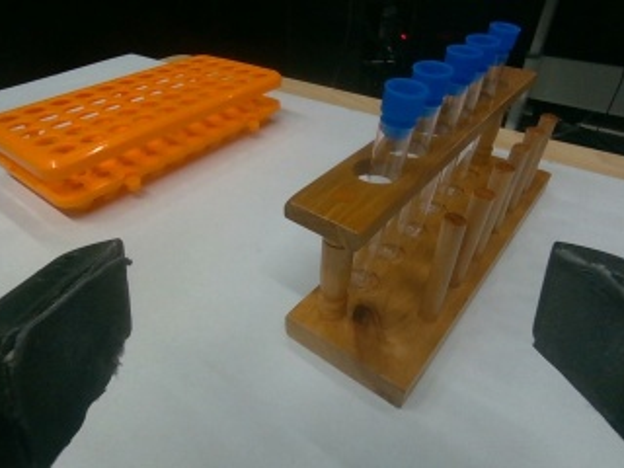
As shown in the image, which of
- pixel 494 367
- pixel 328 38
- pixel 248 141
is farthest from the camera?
pixel 328 38

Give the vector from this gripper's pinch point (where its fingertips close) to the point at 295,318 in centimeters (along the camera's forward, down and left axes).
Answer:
(10.0, 3.6, 1.1)

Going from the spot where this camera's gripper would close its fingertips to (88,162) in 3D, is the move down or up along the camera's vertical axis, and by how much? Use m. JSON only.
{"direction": "up", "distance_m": 0.055}

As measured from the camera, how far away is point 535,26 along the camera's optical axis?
1513 millimetres

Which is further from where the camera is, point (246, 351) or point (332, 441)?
point (246, 351)

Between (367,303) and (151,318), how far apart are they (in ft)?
0.39

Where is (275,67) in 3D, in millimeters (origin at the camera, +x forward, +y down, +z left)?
(1657, -655, 144)

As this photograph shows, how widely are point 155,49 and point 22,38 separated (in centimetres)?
49.5

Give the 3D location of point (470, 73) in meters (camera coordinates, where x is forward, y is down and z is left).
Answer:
(0.201, -0.075, -0.074)

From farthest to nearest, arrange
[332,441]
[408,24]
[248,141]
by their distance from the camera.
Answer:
[408,24] → [248,141] → [332,441]

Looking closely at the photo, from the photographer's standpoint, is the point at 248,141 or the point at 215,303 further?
the point at 248,141

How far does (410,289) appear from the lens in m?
0.23

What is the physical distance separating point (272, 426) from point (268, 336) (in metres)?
0.05

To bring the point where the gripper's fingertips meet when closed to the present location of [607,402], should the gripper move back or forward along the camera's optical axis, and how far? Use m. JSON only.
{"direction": "back", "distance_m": 0.039}

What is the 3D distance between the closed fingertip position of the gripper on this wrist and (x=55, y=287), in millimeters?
64

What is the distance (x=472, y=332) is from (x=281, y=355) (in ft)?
0.33

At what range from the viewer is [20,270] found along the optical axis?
25.6cm

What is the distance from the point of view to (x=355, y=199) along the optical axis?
171mm

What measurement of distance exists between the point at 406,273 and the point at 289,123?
9.86 inches

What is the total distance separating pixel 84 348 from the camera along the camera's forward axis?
6.9 cm

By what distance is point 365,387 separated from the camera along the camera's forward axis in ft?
0.65

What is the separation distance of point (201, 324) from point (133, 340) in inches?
1.41

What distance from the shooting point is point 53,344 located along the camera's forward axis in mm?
61

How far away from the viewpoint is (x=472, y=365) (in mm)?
211

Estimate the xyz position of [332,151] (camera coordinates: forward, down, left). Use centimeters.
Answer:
(39.0, -7.6, -1.8)

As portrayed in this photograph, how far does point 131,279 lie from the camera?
0.25 meters

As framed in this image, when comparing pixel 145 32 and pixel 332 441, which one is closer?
pixel 332 441
